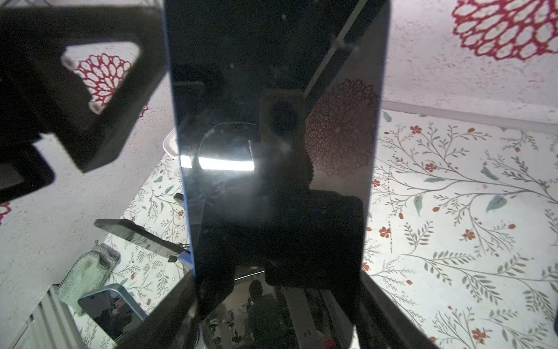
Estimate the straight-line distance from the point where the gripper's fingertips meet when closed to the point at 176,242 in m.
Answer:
0.439

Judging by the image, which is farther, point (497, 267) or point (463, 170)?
point (463, 170)

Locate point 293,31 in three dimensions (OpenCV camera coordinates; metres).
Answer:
(0.006, -0.043, 0.064)

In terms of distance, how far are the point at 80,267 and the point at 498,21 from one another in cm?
94.5

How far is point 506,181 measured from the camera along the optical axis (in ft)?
0.969

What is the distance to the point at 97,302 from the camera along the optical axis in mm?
247

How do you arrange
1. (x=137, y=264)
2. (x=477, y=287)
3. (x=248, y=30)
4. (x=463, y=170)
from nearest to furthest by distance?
(x=248, y=30), (x=477, y=287), (x=463, y=170), (x=137, y=264)

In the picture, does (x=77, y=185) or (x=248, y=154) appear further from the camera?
(x=77, y=185)

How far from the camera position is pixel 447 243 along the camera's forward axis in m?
0.289

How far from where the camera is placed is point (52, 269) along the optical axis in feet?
1.731

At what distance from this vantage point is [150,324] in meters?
0.062

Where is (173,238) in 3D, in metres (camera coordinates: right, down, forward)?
(-0.244, 0.149, 0.462)

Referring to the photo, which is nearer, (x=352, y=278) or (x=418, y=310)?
(x=352, y=278)

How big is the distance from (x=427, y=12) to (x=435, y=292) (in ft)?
1.273

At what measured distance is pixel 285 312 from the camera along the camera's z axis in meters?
0.088

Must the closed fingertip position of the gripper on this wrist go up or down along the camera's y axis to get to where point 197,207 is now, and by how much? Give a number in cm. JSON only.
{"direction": "up", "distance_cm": 3.7}

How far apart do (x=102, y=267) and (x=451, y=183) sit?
2.481ft

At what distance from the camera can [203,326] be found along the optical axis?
0.088 metres

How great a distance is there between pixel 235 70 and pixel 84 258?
69.6cm

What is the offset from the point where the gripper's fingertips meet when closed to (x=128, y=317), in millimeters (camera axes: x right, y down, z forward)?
(-193, 126, 157)

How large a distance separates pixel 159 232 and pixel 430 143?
0.614 meters

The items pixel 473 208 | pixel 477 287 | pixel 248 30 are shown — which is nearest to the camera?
pixel 248 30

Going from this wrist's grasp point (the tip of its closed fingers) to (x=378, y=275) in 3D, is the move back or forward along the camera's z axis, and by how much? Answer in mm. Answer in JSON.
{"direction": "forward", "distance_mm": 206}

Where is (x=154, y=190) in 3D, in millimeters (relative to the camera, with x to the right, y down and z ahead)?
(-347, 51, 554)

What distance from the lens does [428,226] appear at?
305 millimetres

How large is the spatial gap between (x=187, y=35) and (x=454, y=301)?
391 millimetres

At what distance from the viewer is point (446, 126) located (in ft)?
1.179
